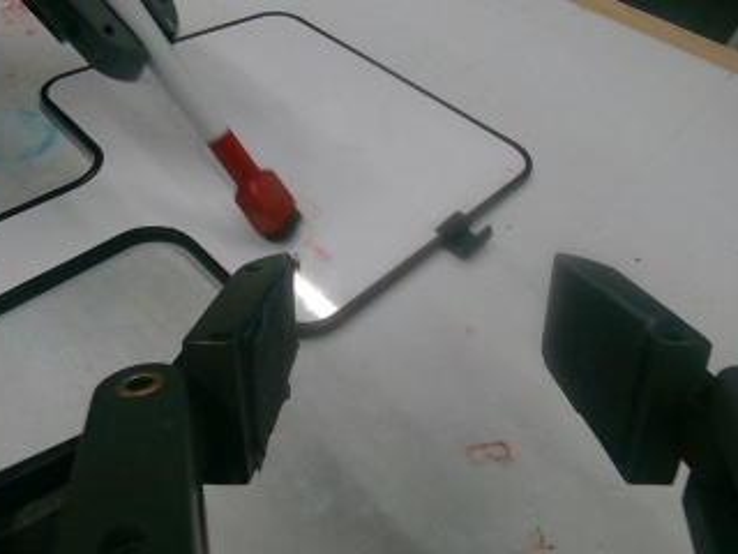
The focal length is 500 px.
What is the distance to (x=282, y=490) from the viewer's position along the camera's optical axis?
0.145 metres

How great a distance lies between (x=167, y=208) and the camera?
0.205m

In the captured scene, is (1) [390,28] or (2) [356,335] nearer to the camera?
(2) [356,335]

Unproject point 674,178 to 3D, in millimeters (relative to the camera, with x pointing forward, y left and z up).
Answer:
(258, -161, 52)

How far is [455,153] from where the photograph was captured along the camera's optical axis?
0.248 m

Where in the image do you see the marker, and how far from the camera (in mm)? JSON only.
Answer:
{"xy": [241, 174], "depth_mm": 182}

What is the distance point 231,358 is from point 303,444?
92 millimetres

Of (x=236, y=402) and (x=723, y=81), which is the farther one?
(x=723, y=81)

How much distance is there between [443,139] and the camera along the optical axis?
255 millimetres

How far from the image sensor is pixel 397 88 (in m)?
0.281

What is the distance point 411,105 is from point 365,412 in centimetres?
17.7

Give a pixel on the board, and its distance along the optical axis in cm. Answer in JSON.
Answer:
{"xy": [356, 114], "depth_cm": 26.1}

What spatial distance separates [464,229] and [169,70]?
0.126m

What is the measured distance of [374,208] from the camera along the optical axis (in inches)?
8.56

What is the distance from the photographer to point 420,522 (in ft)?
0.469

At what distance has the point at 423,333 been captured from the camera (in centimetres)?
18.3

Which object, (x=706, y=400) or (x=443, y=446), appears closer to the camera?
(x=706, y=400)

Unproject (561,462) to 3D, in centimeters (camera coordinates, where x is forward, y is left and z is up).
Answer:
(15.7, -6.1, -5.9)

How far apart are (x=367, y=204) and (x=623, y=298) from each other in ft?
0.487
